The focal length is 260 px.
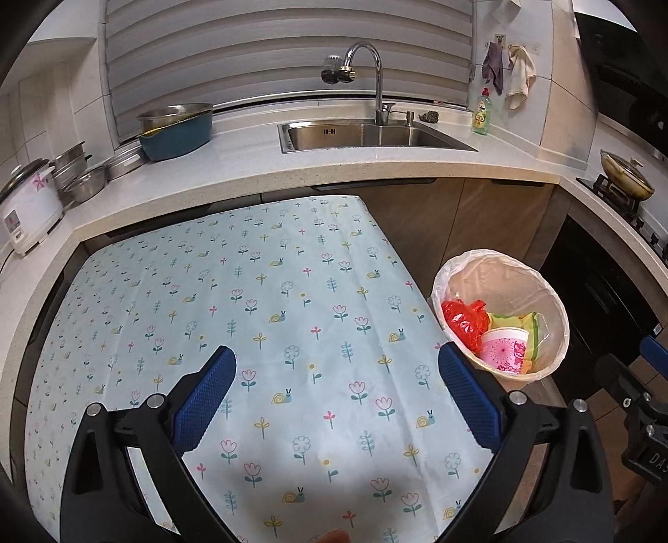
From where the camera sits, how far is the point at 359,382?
23.2 centimetres

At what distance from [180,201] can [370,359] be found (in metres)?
0.461

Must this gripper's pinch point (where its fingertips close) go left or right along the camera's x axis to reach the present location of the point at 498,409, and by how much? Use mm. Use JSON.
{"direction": "right", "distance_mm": 53}

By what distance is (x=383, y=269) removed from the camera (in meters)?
0.348

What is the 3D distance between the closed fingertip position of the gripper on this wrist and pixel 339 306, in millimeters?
173

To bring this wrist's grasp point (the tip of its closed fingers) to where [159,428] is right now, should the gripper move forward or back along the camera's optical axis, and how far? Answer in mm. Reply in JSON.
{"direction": "back", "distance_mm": 79}

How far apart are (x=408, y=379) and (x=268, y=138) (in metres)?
0.726

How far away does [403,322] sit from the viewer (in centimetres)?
28.3

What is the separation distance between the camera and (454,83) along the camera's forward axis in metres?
0.910

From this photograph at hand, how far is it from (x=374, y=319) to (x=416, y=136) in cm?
87.8

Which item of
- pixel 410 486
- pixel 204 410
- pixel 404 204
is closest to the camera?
pixel 204 410

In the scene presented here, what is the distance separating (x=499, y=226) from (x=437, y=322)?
25.12 inches

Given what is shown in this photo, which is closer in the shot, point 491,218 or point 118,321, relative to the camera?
point 118,321

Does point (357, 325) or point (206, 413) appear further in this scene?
point (357, 325)

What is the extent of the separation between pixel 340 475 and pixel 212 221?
18.65 inches

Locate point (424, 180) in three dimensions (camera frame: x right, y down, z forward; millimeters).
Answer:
(210, -213, 551)

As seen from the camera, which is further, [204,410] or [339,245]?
[339,245]

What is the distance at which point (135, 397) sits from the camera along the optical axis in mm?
202

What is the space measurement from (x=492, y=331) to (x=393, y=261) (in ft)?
0.642

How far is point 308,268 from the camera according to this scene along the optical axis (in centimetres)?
35.4

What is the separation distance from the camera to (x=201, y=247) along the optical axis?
1.321ft

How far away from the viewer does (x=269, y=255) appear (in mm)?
379

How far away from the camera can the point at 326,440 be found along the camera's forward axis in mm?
191

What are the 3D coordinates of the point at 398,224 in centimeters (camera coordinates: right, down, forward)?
(16.4, -11.9, 64.1)

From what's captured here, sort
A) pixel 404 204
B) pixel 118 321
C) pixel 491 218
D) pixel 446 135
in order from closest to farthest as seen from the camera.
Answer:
pixel 118 321 < pixel 404 204 < pixel 491 218 < pixel 446 135

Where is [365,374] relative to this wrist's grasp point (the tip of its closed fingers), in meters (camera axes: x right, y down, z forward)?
(0.031, 0.067, 0.108)

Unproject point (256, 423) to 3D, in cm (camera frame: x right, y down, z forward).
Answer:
(-7.2, 14.1, 20.0)
